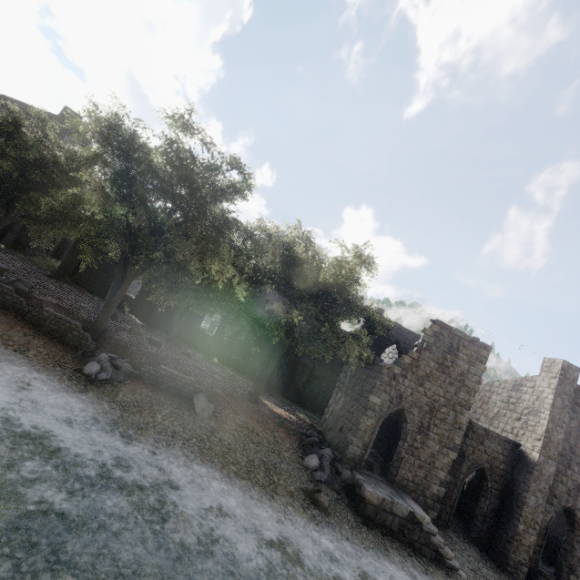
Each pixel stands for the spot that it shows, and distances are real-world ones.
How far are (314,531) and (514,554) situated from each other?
14071 millimetres

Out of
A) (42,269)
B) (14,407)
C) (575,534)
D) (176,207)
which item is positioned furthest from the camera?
(42,269)

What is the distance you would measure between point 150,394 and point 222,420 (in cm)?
361

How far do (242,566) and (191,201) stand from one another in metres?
13.7

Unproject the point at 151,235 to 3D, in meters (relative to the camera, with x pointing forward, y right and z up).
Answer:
(15.34, -7.29, 2.86)

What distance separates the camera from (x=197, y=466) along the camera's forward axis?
1067 centimetres

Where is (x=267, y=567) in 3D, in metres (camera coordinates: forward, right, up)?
(8.44, -0.66, -8.05)

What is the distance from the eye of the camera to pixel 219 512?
9375 mm

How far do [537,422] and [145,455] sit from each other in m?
22.2

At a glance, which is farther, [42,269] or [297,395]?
[297,395]

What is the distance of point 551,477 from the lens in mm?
17267

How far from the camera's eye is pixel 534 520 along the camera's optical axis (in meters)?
16.8

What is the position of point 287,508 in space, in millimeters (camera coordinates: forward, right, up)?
(11262, -107, -8455)

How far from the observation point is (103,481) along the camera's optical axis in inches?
324

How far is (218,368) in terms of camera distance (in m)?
23.4

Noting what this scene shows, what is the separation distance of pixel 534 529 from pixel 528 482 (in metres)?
2.43

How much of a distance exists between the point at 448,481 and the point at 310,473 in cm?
850

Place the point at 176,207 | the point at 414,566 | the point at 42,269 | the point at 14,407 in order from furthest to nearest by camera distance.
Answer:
the point at 42,269 > the point at 176,207 > the point at 414,566 > the point at 14,407

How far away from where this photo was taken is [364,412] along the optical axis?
16464 mm

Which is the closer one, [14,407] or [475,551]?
[14,407]

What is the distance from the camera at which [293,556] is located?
938cm

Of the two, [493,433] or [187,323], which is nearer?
[493,433]

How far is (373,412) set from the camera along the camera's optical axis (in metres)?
16.5
